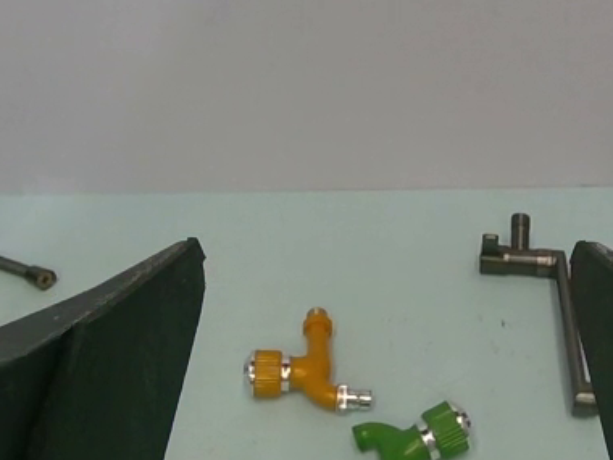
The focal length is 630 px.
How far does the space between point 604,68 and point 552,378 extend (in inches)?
13.78

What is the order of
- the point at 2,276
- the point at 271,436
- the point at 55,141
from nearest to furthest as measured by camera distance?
the point at 271,436 < the point at 2,276 < the point at 55,141

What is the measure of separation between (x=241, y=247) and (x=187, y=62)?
0.22 meters

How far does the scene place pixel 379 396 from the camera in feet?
1.75

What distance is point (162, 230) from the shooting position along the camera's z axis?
2.547 feet

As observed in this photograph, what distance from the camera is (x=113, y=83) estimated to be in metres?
0.76

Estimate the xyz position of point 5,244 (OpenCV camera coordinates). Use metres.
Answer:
(-0.345, 0.015, 0.782)

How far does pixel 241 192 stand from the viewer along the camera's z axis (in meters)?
0.82

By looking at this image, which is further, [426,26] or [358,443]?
[426,26]

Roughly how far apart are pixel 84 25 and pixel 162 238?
0.833ft

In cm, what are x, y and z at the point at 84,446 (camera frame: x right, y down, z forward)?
(-3.2, 3.2, 10.0)

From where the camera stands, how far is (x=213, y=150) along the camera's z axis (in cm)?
79.8

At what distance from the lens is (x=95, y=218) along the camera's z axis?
806mm

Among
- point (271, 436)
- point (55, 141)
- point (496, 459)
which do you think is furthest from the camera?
point (55, 141)

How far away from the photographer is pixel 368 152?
2.505ft

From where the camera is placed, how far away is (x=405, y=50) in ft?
2.22

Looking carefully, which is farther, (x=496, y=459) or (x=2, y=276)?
(x=2, y=276)

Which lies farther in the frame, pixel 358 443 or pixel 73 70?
pixel 73 70

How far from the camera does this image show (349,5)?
0.66 metres

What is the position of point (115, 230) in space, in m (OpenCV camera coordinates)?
(-0.223, -0.001, 0.781)

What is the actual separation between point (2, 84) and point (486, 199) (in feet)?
1.95

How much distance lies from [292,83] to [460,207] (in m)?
0.24

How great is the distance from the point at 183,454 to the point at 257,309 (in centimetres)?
16.2
